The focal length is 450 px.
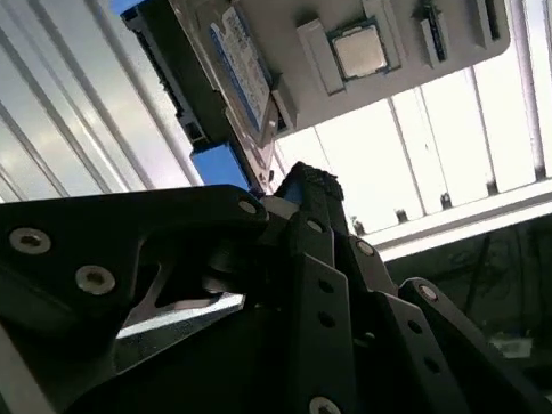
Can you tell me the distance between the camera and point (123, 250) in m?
0.081

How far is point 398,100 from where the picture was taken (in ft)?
1.166

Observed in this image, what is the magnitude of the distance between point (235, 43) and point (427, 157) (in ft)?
0.647

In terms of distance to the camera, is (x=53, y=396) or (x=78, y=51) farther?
(x=78, y=51)

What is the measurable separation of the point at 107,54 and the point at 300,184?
0.266m

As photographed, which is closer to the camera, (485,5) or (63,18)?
(485,5)

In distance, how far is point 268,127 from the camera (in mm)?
276

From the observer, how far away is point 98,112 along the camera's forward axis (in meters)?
0.375

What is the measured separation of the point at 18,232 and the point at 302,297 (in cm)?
5.0

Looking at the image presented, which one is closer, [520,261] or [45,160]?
[45,160]

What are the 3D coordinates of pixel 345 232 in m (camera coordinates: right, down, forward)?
(0.020, 0.007, 0.132)

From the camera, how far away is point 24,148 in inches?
15.63

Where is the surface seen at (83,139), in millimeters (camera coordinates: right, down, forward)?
(-164, -57, 389)

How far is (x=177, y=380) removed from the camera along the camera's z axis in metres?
0.066

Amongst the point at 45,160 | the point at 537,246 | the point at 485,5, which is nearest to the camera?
the point at 485,5

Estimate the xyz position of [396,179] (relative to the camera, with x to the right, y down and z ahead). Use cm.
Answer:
(10.4, -2.3, 39.1)

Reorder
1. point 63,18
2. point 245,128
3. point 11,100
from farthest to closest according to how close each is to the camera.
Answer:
point 11,100, point 63,18, point 245,128

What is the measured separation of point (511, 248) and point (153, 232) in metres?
1.509

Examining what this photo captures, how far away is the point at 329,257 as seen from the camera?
11.1 cm

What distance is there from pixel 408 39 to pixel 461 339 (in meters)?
0.270

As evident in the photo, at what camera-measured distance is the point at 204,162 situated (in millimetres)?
215

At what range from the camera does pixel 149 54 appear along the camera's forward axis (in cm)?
19.6
